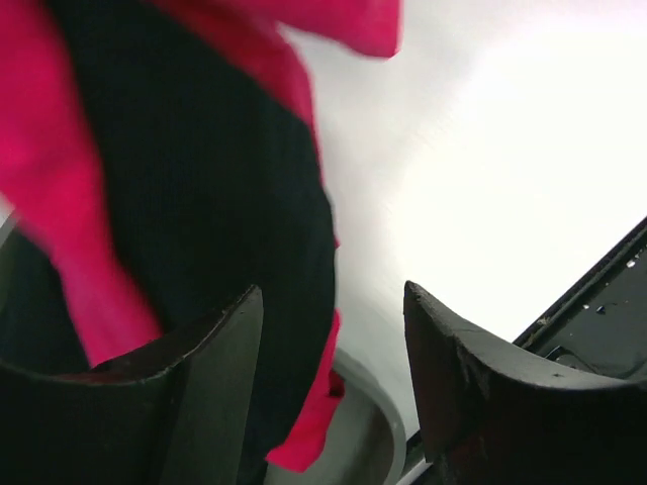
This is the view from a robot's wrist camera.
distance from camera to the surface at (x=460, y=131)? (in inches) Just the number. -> 11.7
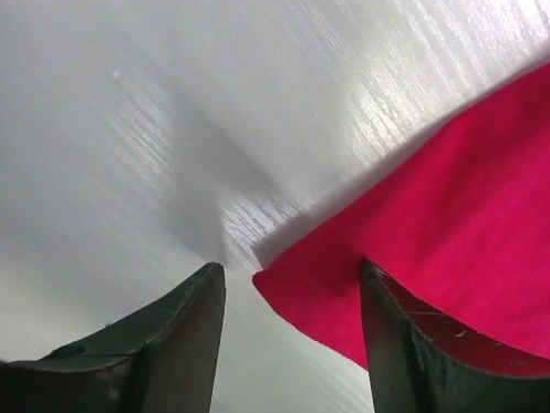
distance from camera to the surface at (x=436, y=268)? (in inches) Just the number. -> 6.2
